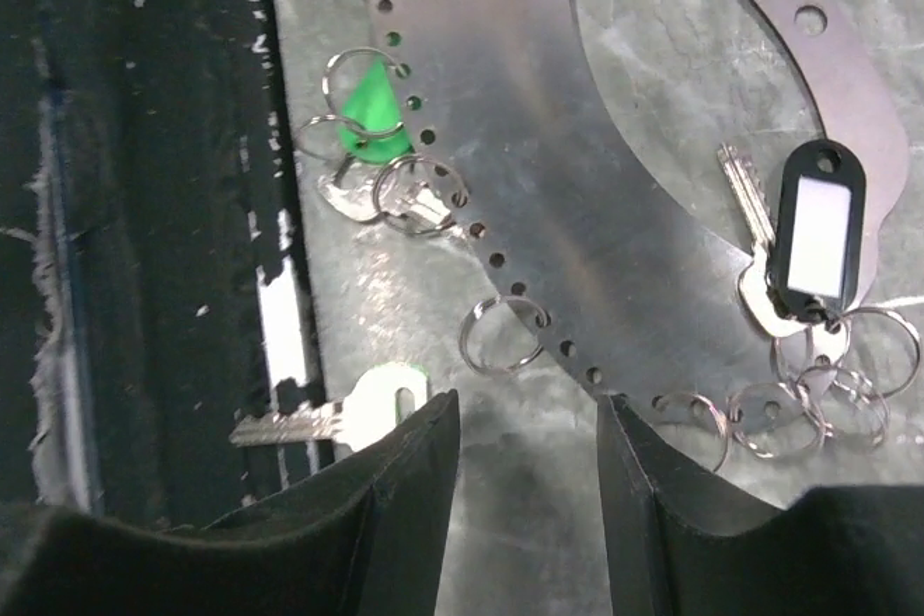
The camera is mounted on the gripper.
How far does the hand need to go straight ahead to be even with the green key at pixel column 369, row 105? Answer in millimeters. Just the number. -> 75
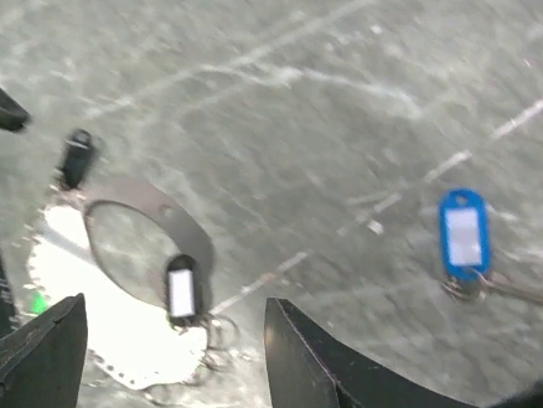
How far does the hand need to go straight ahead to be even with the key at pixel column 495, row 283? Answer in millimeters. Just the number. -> 77
